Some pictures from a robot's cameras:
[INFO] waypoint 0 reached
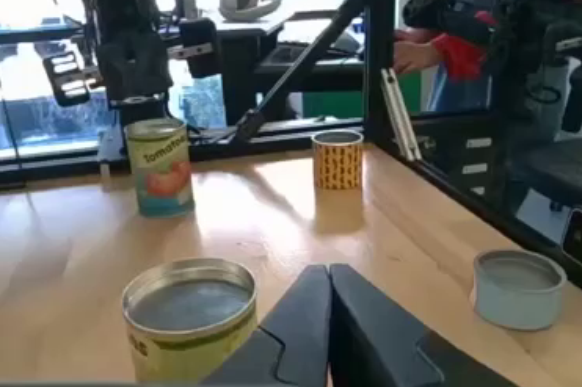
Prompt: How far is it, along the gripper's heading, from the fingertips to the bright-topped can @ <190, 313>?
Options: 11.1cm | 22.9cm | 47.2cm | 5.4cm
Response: 11.1cm

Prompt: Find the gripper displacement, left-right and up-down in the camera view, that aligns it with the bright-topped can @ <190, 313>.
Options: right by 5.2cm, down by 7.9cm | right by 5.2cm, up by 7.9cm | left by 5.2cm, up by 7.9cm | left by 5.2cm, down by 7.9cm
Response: left by 5.2cm, down by 7.9cm

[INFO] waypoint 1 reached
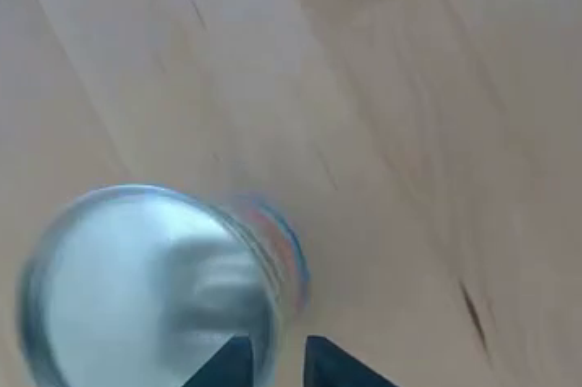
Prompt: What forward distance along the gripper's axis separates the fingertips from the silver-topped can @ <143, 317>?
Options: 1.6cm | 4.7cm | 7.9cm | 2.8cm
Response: 2.8cm

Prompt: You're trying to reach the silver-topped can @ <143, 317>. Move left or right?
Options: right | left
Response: left

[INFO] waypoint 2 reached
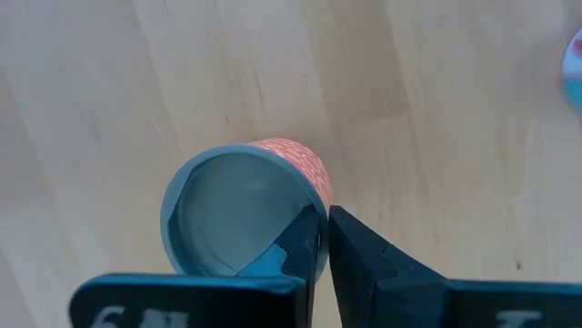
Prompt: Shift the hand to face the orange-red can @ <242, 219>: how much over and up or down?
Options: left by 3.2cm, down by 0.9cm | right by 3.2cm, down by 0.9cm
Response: left by 3.2cm, down by 0.9cm

